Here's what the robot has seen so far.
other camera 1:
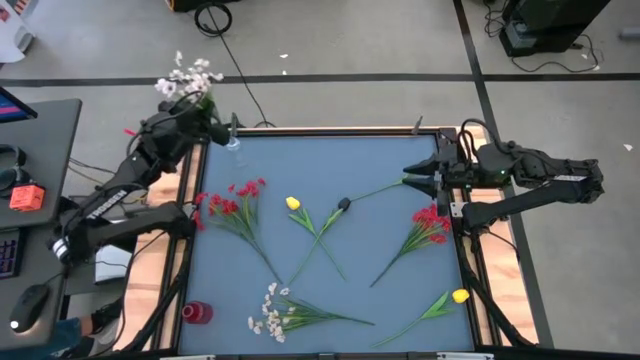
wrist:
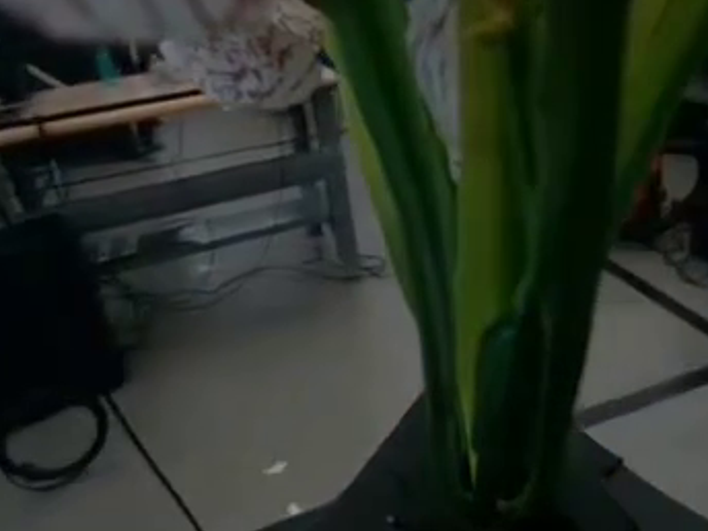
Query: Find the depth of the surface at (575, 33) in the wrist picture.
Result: approximately 0.06 meters
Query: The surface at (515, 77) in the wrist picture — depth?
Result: approximately 0.07 meters
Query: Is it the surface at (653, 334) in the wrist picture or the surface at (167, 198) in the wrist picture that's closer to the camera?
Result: the surface at (653, 334) in the wrist picture
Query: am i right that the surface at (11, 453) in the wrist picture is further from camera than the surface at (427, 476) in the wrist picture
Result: yes
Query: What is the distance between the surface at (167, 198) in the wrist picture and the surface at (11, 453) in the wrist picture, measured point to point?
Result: approximately 1.08 meters
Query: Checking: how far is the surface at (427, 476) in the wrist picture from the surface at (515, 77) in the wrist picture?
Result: approximately 0.04 meters
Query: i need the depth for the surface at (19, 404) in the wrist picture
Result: approximately 2.39 meters
